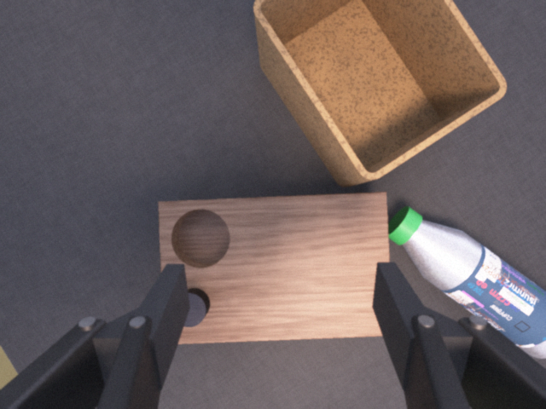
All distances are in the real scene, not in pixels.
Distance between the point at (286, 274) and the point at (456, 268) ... 12.9 cm
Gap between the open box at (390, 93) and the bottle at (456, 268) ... 3.8 cm
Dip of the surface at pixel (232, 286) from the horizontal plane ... 0 degrees
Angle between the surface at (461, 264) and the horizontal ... 3 degrees
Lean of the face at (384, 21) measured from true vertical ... 0 degrees
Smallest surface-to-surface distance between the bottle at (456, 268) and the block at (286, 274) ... 0.6 cm
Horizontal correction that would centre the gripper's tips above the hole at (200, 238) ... 5.9 cm
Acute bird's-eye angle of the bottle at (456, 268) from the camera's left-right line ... 36 degrees
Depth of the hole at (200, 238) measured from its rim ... 2.0 cm
